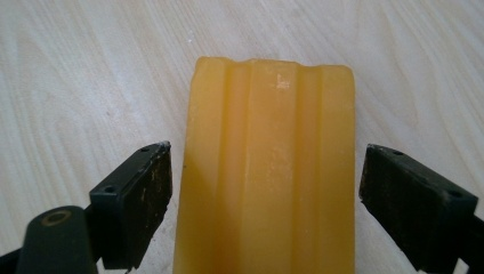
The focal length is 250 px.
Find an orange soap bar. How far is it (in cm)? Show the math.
Position in the image: (266, 214)
Edges: (184, 165), (353, 165)
Size in pixels = 353 − 184 = 169 px
True size ≈ 7.0 cm
Distance from the camera = focal length × true size / size in pixels = 250 × 7.0 / 169 = 10.4 cm
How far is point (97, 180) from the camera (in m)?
0.129
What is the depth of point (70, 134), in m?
0.132
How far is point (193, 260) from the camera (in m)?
0.097
